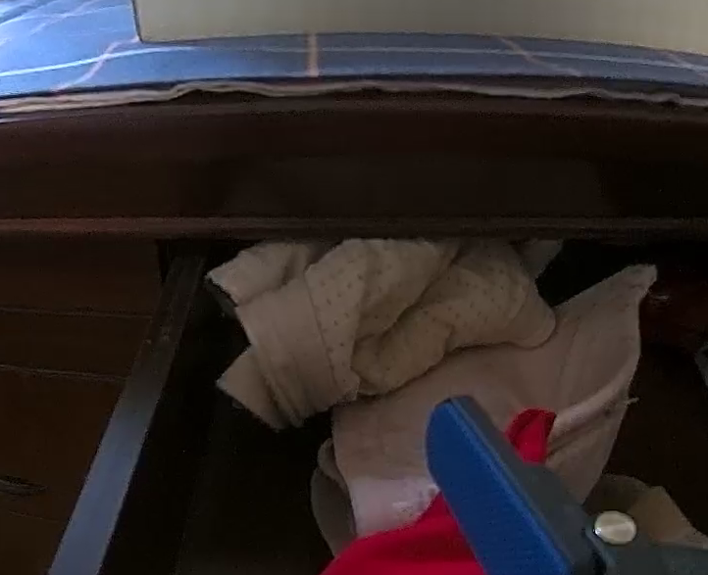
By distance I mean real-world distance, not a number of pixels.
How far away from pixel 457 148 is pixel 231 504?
0.151m

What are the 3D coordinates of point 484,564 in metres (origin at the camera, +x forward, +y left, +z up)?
(0.094, -0.025, -0.047)

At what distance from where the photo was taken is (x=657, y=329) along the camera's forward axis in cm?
30.7

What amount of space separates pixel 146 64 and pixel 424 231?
12.6 centimetres

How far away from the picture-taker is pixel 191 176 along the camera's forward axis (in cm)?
20.0

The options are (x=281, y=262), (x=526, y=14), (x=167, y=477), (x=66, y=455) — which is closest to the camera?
(x=167, y=477)

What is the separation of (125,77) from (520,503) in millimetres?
194

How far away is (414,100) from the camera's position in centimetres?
18.6

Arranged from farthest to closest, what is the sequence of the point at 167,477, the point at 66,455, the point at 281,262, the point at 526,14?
1. the point at 66,455
2. the point at 526,14
3. the point at 281,262
4. the point at 167,477

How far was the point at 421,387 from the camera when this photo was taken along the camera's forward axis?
23.7cm

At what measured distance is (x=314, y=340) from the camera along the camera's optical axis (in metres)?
0.205

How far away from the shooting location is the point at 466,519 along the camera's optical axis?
0.338 ft

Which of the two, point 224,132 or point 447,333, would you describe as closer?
point 224,132

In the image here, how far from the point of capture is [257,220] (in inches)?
8.41

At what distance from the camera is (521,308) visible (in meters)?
0.246

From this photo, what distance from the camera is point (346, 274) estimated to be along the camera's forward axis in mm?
210

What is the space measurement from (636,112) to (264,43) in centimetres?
15.7

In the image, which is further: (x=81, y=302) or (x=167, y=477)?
(x=81, y=302)

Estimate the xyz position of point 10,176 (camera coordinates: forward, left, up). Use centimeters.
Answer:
(19.5, 12.7, 4.1)

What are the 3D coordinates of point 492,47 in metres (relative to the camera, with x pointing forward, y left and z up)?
(0.241, -0.065, 0.099)

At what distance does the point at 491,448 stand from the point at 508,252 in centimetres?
15.8

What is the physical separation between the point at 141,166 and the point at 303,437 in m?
0.127

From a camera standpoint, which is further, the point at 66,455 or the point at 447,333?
the point at 66,455
